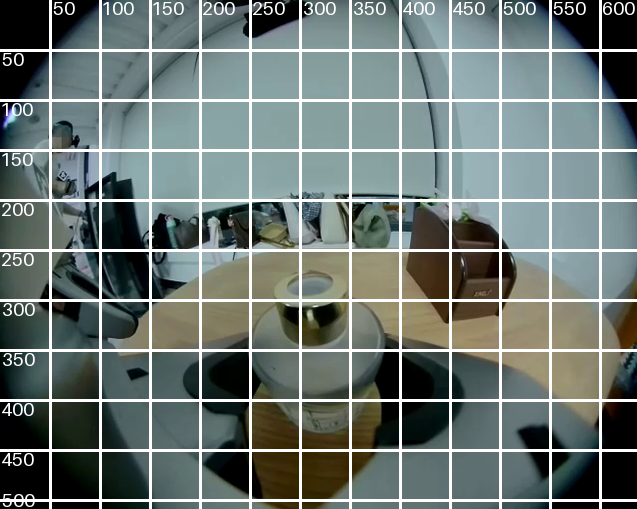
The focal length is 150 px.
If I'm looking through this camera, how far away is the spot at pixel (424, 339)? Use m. It's roughly 0.129 metres from the lens.
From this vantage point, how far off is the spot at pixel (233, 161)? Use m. Somewhere near 0.825 metres.
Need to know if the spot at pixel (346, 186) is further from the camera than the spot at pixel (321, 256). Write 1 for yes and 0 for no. 1
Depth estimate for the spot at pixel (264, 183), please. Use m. Maybe 0.857 metres.
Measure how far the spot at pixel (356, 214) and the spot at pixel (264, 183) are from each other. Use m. Best guess: 0.620 metres.
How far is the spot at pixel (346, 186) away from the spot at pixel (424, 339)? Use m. Looks like 0.835 metres.
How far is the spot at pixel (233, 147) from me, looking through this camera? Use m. 0.792 metres from the camera.
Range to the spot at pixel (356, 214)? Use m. 0.941 metres.
